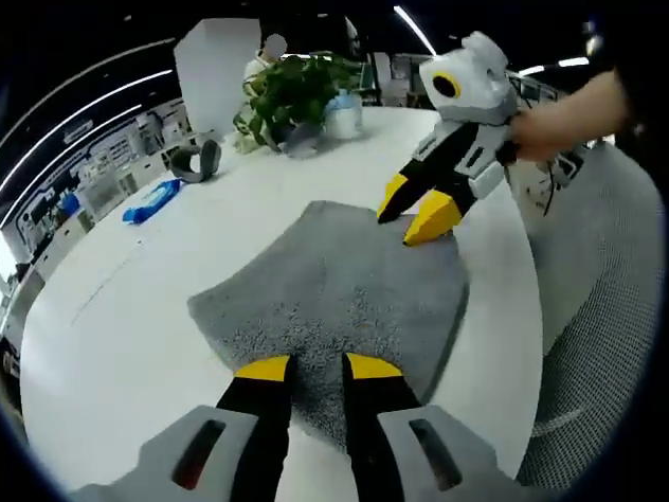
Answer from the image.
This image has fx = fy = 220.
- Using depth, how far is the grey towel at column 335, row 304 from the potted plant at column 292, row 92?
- approximately 56.8 cm
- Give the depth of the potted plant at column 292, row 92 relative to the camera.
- approximately 47.2 cm
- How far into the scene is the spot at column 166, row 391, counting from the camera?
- approximately 12.0 cm
